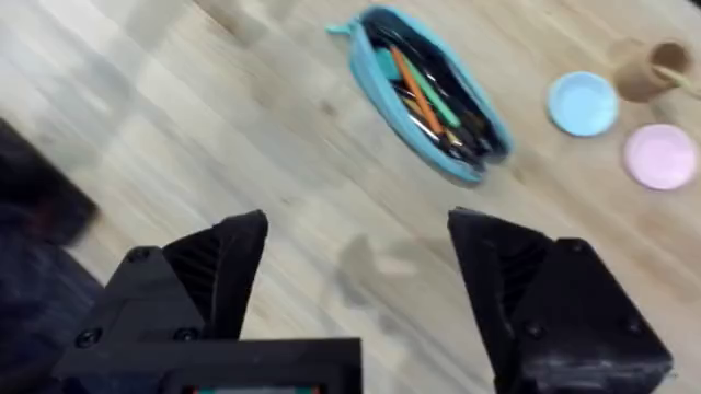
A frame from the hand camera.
[request] is the round light-blue dish near column 584, row 104 over 10 centimetres wide
[reply] No.
[request] So how far is the round light-blue dish near column 584, row 104 from the brown cup near column 648, row 67?
[reply] 7.2 centimetres.
